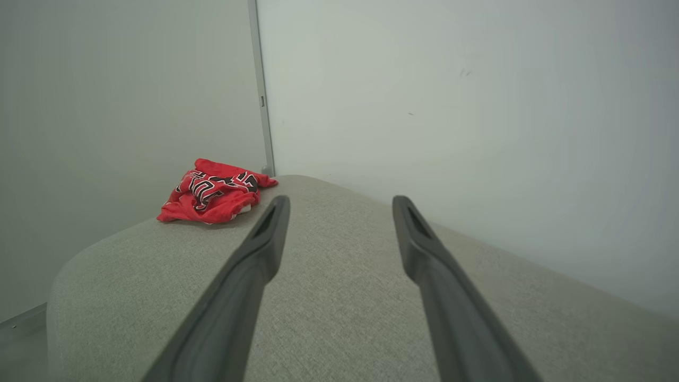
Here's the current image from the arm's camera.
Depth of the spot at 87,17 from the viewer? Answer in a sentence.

The distance between the lens and the spot at 87,17 is 56.6 centimeters.

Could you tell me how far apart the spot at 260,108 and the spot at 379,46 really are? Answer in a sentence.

The Euclidean distance from the spot at 260,108 to the spot at 379,46 measures 53.5 centimeters.

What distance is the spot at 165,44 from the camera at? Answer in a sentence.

From the viewpoint of this photo, the spot at 165,44 is 69.7 centimeters away.

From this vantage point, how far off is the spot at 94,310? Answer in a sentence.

From the viewpoint of this photo, the spot at 94,310 is 29.9 centimeters away.

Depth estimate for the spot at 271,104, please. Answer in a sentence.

The spot at 271,104 lies at roughly 97.8 centimeters from the camera.

